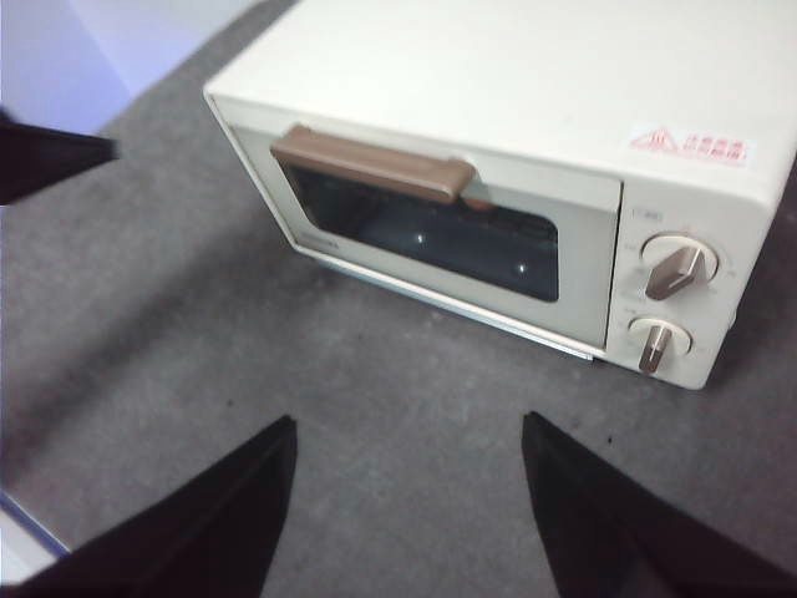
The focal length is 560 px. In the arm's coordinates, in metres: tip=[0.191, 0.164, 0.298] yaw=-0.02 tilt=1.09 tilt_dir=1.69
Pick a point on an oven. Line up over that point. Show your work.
Oven: at (499, 87)
Where the gripper would land: below the picture
Gap right in the picture: about 0.035 m
Gap up in the picture: about 0.244 m
Picture right, in the arm's axes = (cos(yaw), sin(yaw)) = (cos(-0.02), sin(-0.02)) = (1.000, -0.020)
Picture up, in the arm's axes = (-sin(yaw), cos(yaw)) = (0.020, 1.000)
Move = gap right * picture right + gap up * picture up = 0.035 * (1.000, -0.020) + 0.244 * (0.020, 1.000) = (0.040, 0.243) m
Goal = tip + move = (0.191, 0.164) + (0.040, 0.243) = (0.231, 0.407) m
Distance to move = sqrt(0.040^2 + 0.243^2) = 0.246 m
Already lined up (within 0.02 m)? 0.246 >= 0.02, so no
